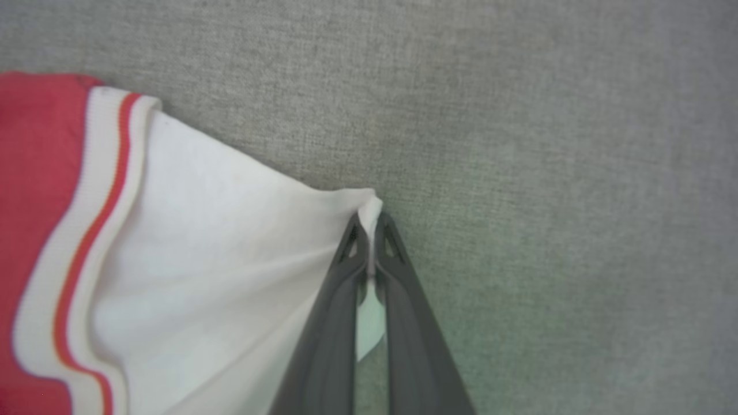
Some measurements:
1. From this vantage point, how far off is the surface at (326, 98)? Report lengths in cm.
10.2 cm.
